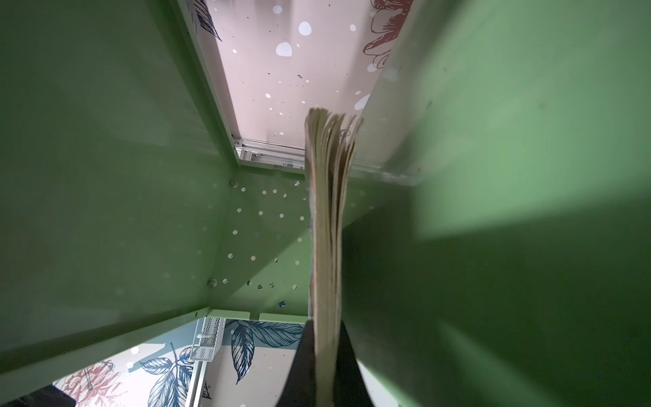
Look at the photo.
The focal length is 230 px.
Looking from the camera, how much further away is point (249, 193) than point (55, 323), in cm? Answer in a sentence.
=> I'd say 24 centimeters.
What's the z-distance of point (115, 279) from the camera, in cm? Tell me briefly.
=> Estimated at 13 centimeters.
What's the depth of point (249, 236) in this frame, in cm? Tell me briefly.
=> Roughly 32 centimeters.
